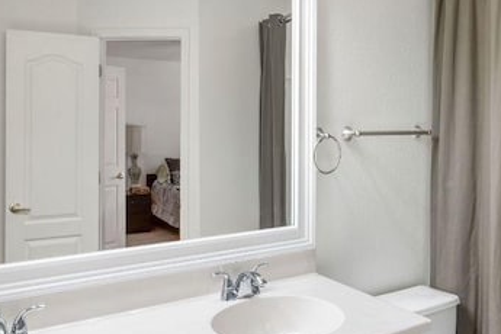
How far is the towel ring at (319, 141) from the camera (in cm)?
178.2
